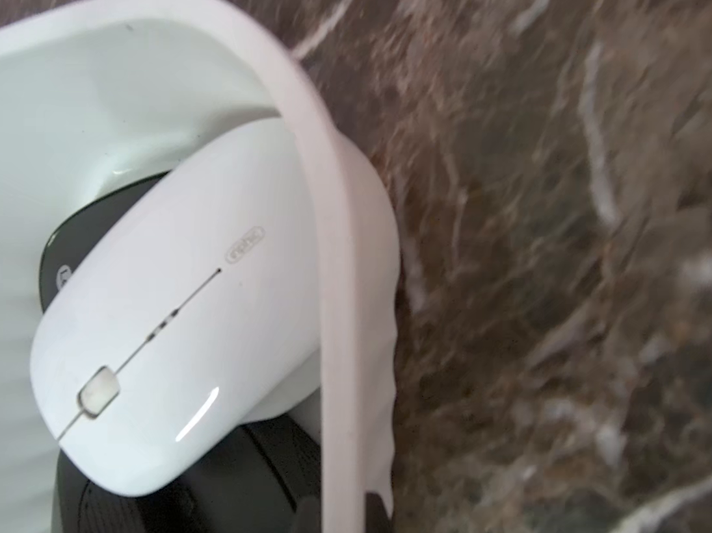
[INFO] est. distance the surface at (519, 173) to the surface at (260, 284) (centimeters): 7
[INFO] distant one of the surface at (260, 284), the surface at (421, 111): surface at (421, 111)
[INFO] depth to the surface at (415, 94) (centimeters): 13
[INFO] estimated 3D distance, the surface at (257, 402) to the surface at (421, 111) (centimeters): 9
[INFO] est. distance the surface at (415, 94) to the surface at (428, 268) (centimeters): 5
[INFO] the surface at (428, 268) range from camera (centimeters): 13
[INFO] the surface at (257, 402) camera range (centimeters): 11
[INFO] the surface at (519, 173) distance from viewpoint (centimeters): 12
